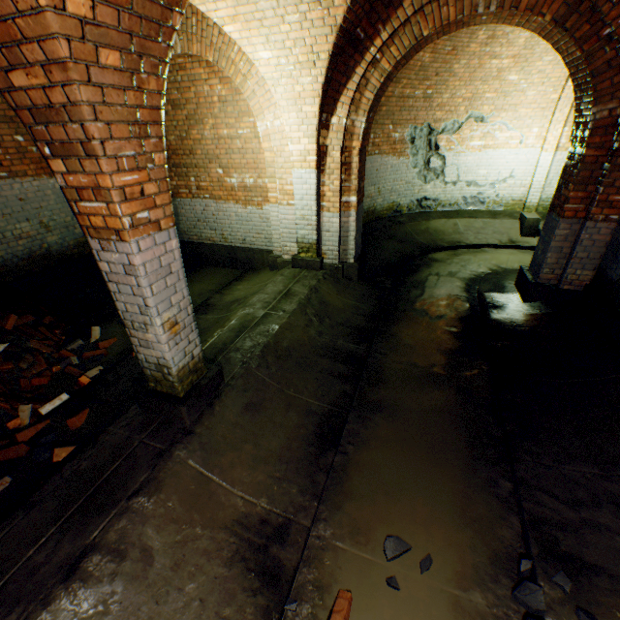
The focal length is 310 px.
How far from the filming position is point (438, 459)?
3.16m

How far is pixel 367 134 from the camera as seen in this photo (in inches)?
218

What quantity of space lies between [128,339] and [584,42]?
7601mm

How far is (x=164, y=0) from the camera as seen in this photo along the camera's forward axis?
74.6 inches

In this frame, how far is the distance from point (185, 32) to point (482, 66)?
258 inches

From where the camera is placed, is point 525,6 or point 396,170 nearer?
point 525,6

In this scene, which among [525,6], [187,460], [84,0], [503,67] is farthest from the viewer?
[503,67]

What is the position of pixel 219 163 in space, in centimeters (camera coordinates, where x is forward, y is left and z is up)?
(662, 194, 314)

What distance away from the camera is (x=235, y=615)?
2.08 meters

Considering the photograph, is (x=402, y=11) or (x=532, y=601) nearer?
(x=532, y=601)

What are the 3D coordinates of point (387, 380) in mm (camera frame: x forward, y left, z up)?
(4180, -1051, -947)

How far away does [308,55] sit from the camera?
4.35m

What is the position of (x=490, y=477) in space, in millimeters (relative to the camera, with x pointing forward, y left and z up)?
(2990, -1743, -1612)

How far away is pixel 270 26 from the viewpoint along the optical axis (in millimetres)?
4148

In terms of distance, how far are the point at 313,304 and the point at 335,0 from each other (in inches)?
155

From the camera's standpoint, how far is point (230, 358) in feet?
12.8

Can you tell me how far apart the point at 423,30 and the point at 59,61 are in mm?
4697

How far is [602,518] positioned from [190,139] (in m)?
8.30

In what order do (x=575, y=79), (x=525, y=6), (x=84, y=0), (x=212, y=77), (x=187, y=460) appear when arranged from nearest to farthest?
(x=84, y=0) < (x=187, y=460) < (x=525, y=6) < (x=575, y=79) < (x=212, y=77)

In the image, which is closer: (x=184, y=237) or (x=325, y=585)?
(x=325, y=585)

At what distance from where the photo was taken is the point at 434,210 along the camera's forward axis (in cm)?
950

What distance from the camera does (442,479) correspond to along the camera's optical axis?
2988mm

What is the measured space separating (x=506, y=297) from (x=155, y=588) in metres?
6.31
